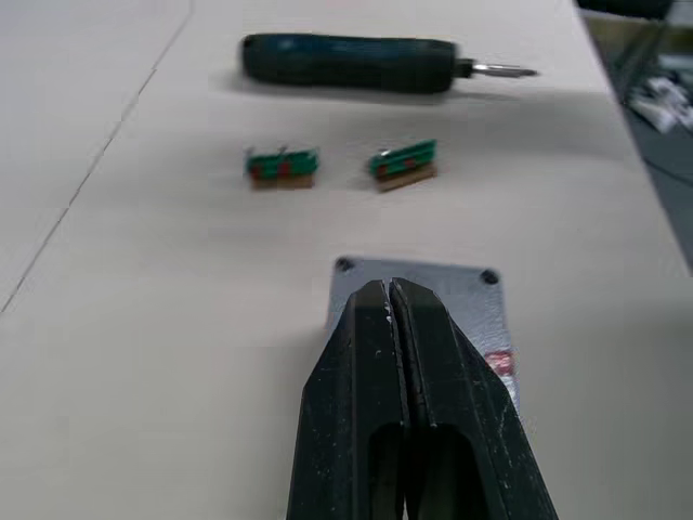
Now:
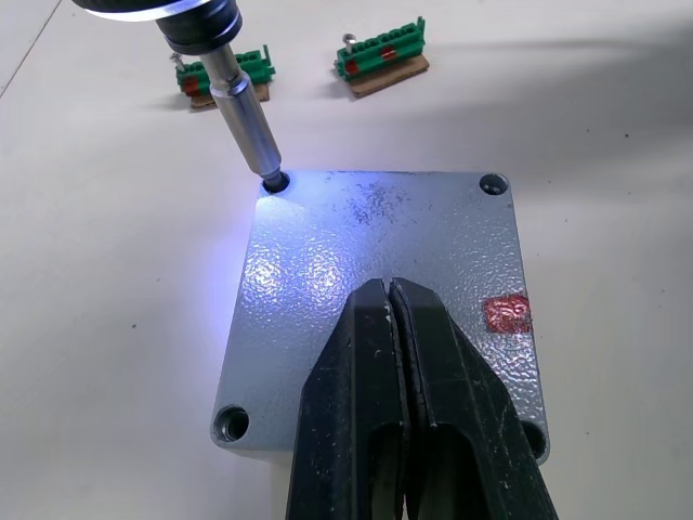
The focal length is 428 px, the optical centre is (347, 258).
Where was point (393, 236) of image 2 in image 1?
hidden
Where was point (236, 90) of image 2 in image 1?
moved
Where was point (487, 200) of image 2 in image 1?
[485, 287]
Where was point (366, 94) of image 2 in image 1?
[389, 190]
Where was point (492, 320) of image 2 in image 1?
hidden
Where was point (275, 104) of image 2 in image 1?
[316, 191]
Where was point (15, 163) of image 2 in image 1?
[110, 218]
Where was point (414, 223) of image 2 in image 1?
hidden
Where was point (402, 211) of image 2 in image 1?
hidden
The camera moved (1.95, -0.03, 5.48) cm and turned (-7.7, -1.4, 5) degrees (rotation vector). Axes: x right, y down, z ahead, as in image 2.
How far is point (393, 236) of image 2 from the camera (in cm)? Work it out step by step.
Match in image 1: hidden, so can't triangulate
Estimated depth ~ 11.2 cm
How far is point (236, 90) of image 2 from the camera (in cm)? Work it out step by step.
Match in image 1: it moved, so can't triangulate
Estimated depth ~ 9.8 cm
